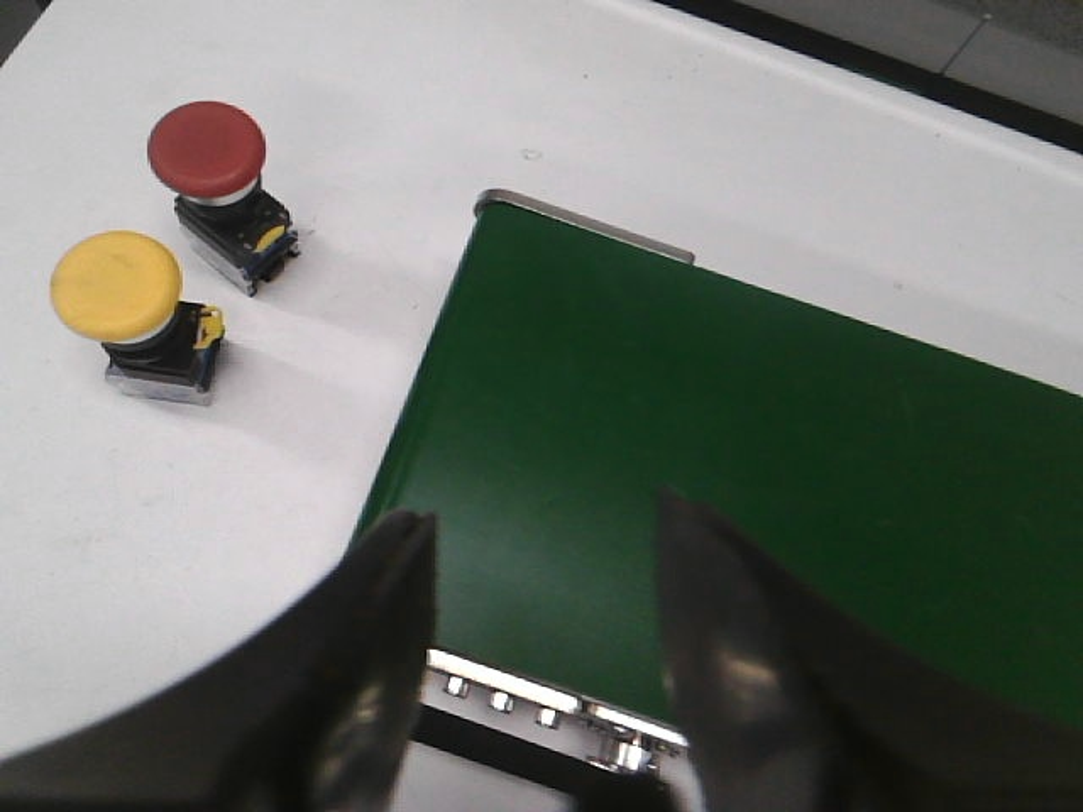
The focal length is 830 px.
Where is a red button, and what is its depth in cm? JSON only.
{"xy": [205, 148], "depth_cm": 28.6}
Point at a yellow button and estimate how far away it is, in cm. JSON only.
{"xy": [114, 288], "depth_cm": 26.3}
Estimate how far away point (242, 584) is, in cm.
30.4
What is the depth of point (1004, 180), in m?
0.42
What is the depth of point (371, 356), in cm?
34.3
